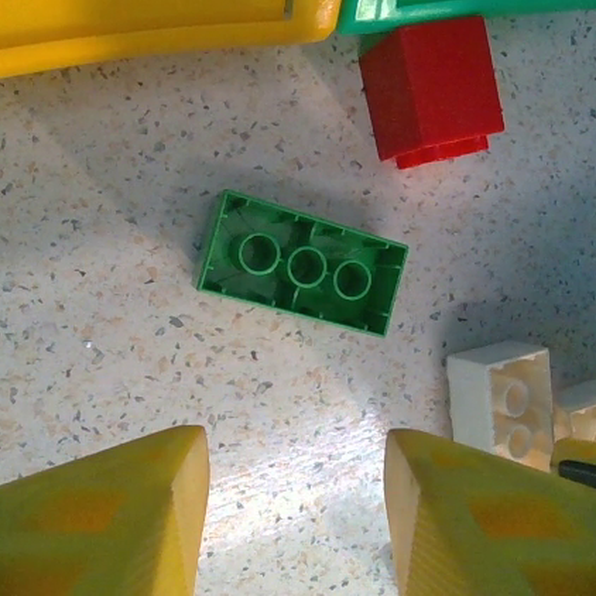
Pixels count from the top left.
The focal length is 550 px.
**Question:** If you cut the photo vertically between the red lego located at (431, 88) and the green lego located at (280, 257), would the green lego located at (280, 257) be on the right-hand piece?
**Answer:** no

**Question:** To drag the red lego located at (431, 88) away from the green lego located at (280, 257), should I pull it rightward in the picture?
**Answer:** yes

